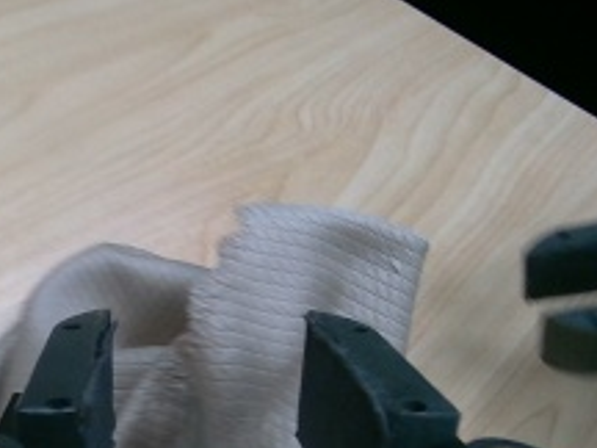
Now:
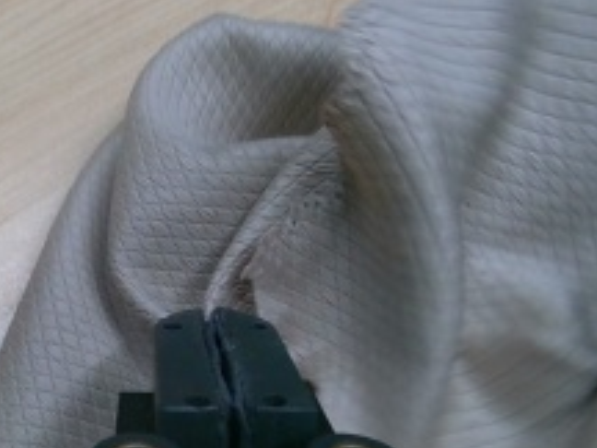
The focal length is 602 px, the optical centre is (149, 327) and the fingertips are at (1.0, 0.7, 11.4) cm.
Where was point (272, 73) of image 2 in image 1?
[142, 294]
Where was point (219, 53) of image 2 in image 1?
[101, 276]
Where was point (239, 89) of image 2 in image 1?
[116, 304]
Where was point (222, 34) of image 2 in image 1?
[104, 262]
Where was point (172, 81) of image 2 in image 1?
[60, 297]
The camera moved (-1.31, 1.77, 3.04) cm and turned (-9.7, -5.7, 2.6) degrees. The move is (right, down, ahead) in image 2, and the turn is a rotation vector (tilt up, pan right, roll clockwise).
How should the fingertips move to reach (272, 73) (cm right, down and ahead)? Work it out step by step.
Match in image 1: (142, 294)
Lens distortion: small
Corrected for the turn = (142, 294) rotated by (9.7, 5.7, -2.6) degrees = (199, 188)
Shift in y = 188 - 73 = 115 px
Pixels from centre = 188 - 327 = -139 px
Depth = (focal length * move down - pixels from centre * move ahead) / shift = (602 * 1.77 - (-139) * 3.04) / 115 = (1065.54 - (-422.56)) / 115 = 1488.1 / 115 = 12.9 cm
Right of the camera = (x - centre x) * depth / focal length = (272 - 149) * 12.9 / 602 = 2.6 cm
Down from the camera = (y - centre y) * depth / focal length = (73 - 327) * 12.9 / 602 = -5.4 cm
Offset = (right, down, depth) - fingertips = (2.6, -5.4, 12.9) - (1.0, 0.7, 11.4) = (1.6, -6.1, 1.5) cm
Is that point where the fingertips would close? no
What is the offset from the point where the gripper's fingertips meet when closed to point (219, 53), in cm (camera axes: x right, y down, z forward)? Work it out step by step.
Match in image 1: (101, 276)
Lens distortion: small
Corrected for the turn = (101, 276) rotated by (9.7, 5.7, -2.6) degrees = (156, 172)
Shift in y = 172 - 53 = 119 px
Pixels from centre = 172 - 327 = -155 px
Depth = (focal length * move down - pixels from centre * move ahead) / shift = (602 * 1.77 - (-155) * 3.04) / 119 = (1065.54 - (-471.2)) / 119 = 1536.74 / 119 = 12.9 cm
Right of the camera = (x - centre x) * depth / focal length = (219 - 149) * 12.9 / 602 = 1.5 cm
Down from the camera = (y - centre y) * depth / focal length = (53 - 327) * 12.9 / 602 = -5.9 cm
Offset = (right, down, depth) - fingertips = (1.5, -5.9, 12.9) - (1.0, 0.7, 11.4) = (0.5, -6.6, 1.5) cm
Is that point where the fingertips would close? no
